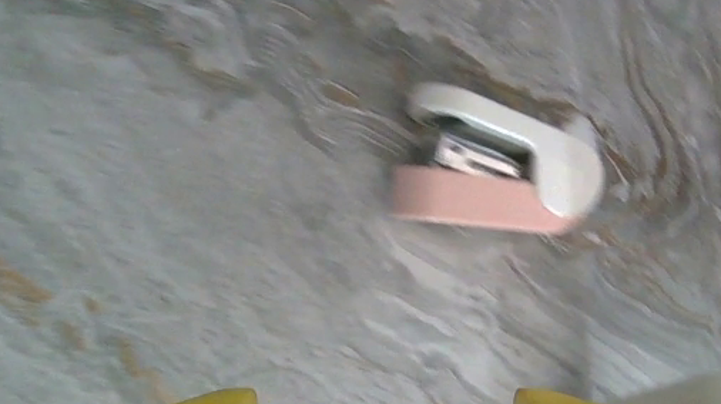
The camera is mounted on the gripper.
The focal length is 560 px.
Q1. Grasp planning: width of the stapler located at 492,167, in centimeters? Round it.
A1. I'd say 4 centimeters.

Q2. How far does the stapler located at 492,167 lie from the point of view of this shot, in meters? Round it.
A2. I'd estimate 0.18 meters.

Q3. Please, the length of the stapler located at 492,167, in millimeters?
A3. close to 62 millimeters

